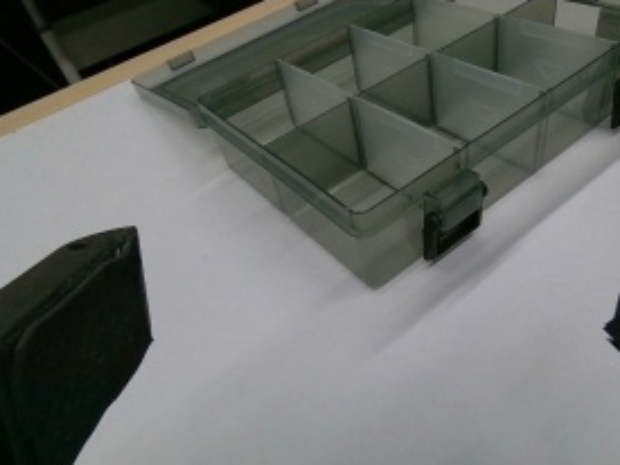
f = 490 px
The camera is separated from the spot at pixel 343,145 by 227 mm.
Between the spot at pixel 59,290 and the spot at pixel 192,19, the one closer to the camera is the spot at pixel 59,290.
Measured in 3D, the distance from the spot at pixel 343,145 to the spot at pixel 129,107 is 198 mm.
